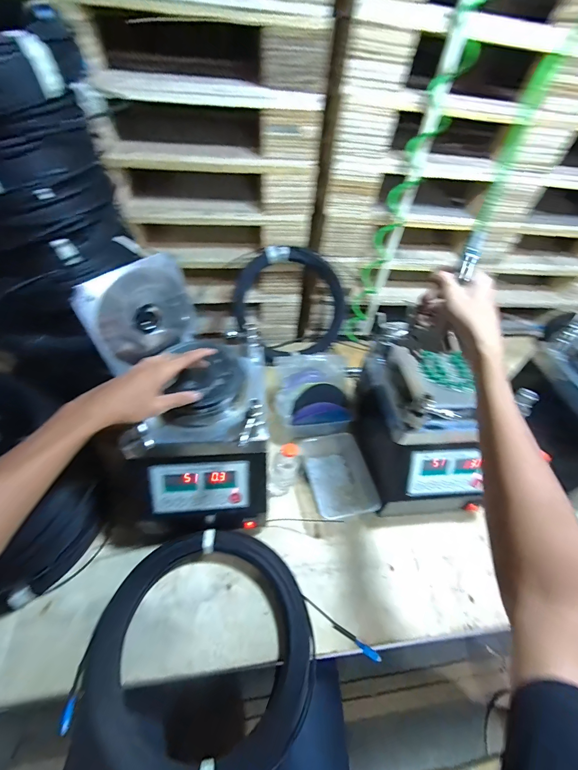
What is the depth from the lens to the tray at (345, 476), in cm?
69.2
